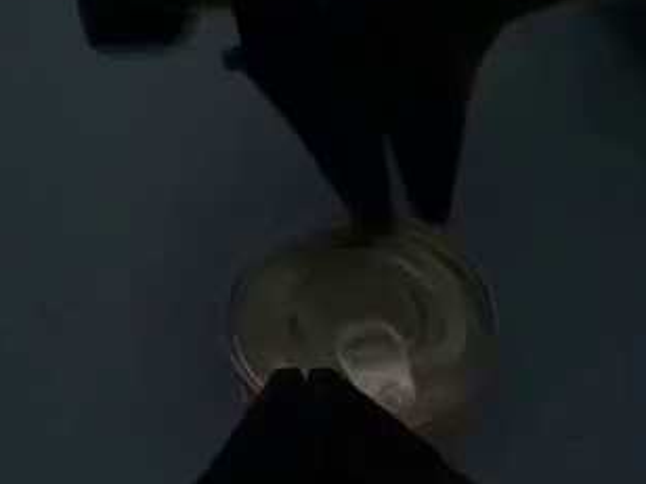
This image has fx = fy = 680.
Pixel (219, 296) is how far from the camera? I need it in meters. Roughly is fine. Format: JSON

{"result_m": 0.27}

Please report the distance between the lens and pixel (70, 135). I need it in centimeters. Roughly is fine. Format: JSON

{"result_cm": 34}

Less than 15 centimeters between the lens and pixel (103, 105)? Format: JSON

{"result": false}

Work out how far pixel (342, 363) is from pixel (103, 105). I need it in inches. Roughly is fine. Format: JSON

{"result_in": 8}

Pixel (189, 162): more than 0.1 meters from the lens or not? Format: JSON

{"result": true}

